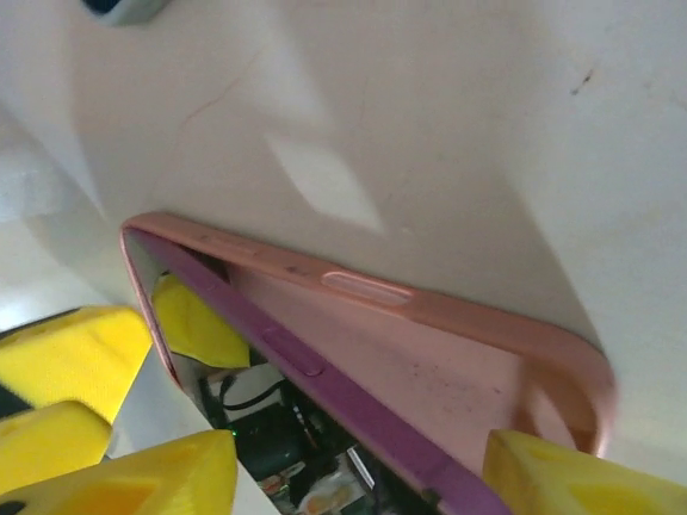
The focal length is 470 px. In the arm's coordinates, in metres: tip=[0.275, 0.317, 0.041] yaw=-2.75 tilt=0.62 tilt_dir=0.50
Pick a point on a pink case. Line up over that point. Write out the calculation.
Pink case: pixel (464, 368)
Spot straight below the gripper: (416, 390)
Offset right in the picture ≈ 0.010 m
Offset up in the picture ≈ 0.012 m
Picture right, in the arm's axes = (cos(yaw), sin(yaw)) = (cos(-2.75), sin(-2.75)) = (-0.924, -0.382)
Picture up, in the arm's axes = (-sin(yaw), cos(yaw)) = (0.382, -0.924)
Move = offset right × picture right + offset up × picture up = 0.010 × (-0.924, -0.382) + 0.012 × (0.382, -0.924) = (-0.005, -0.015) m
Target = tip + move = (0.275, 0.317) + (-0.005, -0.015) = (0.270, 0.302) m
Distance to move = √((-0.005)² + (-0.015)²) = 0.016 m
Lined up before moving (within 0.02 m)? 0.016 < 0.02, so yes
